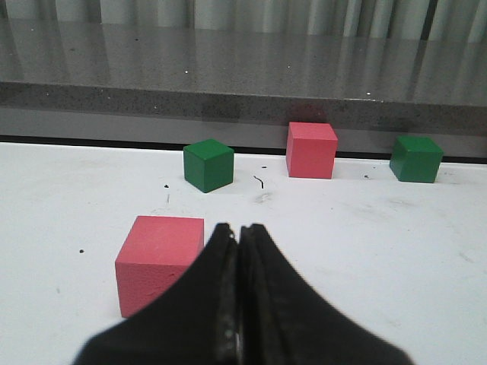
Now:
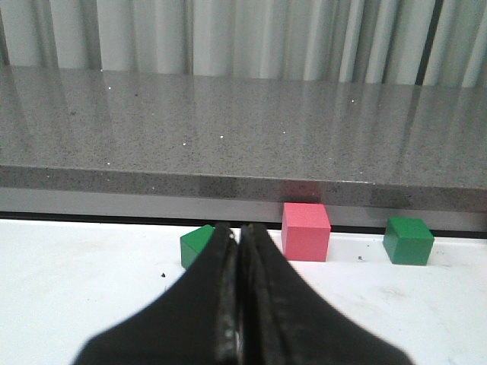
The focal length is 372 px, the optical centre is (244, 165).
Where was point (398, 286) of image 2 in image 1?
[406, 198]
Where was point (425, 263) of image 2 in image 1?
[433, 181]
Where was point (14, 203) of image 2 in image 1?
[12, 125]
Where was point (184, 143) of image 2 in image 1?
[186, 71]
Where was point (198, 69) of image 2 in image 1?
[200, 25]
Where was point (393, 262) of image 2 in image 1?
[400, 180]
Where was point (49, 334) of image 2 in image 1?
[49, 228]
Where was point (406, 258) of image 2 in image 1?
[413, 175]
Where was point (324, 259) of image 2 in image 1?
[330, 176]
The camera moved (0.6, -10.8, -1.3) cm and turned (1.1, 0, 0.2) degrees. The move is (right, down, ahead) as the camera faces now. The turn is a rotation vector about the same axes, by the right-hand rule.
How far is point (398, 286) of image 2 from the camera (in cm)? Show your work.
Match in image 1: (406, 198)
Lens distortion: small
Corrected for the turn = (406, 198) rotated by (-1.1, 0, -0.2) degrees = (406, 205)
Parallax in y = 205 − 286 = -81 px
Pixels from centre = 205 − 165 = 40 px
Depth = (focal length × move down − pixels from centre × move ahead) ÷ parallax = (372 × (-10.8) − 40 × (-1.3)) ÷ (-81) = (-4017.6 − (-52)) ÷ (-81) = -3965.6 ÷ (-81) = 49.0 cm
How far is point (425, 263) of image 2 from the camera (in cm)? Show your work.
Match in image 1: (433, 181)
Lens distortion: small
Corrected for the turn = (433, 181) rotated by (-1.1, 0, -0.2) degrees = (433, 188)
Parallax in y = 188 − 263 = -75 px
Pixels from centre = 188 − 165 = 23 px
Depth = (focal length × move down − pixels from centre × move ahead) ÷ parallax = (372 × (-10.8) − 23 × (-1.3)) ÷ (-75) = (-4017.6 − (-29.9)) ÷ (-75) = -3987.7 ÷ (-75) = 53.2 cm
